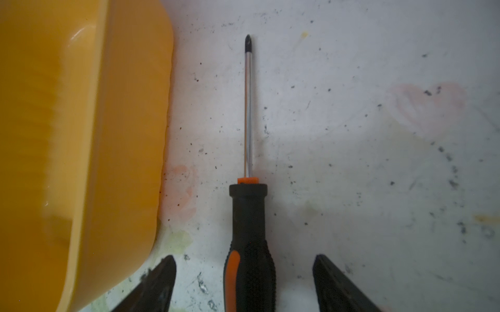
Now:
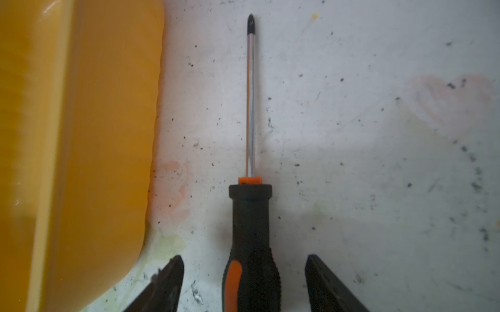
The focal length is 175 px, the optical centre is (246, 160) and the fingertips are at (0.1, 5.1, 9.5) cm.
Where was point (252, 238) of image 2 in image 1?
[249, 232]
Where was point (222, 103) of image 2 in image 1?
[224, 113]
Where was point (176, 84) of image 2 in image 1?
[184, 97]
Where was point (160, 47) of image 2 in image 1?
[170, 66]
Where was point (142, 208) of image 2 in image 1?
[154, 207]
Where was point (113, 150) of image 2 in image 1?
[131, 155]
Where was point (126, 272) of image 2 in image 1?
[139, 265]
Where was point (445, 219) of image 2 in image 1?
[425, 214]
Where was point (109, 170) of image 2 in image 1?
[128, 172]
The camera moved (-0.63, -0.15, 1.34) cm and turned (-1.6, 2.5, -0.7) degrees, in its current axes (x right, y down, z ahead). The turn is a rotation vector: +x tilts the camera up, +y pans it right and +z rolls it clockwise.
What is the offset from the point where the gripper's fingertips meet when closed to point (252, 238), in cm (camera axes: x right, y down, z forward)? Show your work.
Match in image 1: (249, 232)
Lens distortion: small
Without the rotation = (249, 232) rotated by (1.6, -2.5, 0.7) degrees = (241, 226)
Disparity in y = 226 - 238 = -12 px
Pixels from centre = 226 - 160 = 66 px
Depth = (focal length × move down - pixels from centre × move ahead) / disparity = (175 × (-0.15) - 66 × 1.34) / (-12) = (-26.25 - 88.44) / (-12) = -114.69 / (-12) = 9.6 cm
Right of the camera ≈ 0.3 cm
Down from the camera ≈ 4.0 cm
Offset = (right, down, depth) - fingertips = (0.3, 4.0, 9.6) - (0.1, 5.1, 9.5) = (0.2, -1.1, 0.1) cm
Would closing now pinch that exact spot? maybe
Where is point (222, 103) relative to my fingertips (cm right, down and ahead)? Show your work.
Match in image 1: (224, 113)
Lens distortion: small
Without the rotation = (224, 113) rotated by (1.6, -2.5, 0.7) degrees = (217, 107)
Disparity in x = 217 - 222 = -5 px, too small to triangulate
Depth by eye ≈ 12.1 cm
Right of the camera ≈ -1.6 cm
Down from the camera ≈ -3.6 cm
Offset = (right, down, depth) - fingertips = (-1.6, -3.6, 12.1) - (0.1, 5.1, 9.5) = (-1.7, -8.7, 2.6) cm
Would closing now pinch that exact spot? no
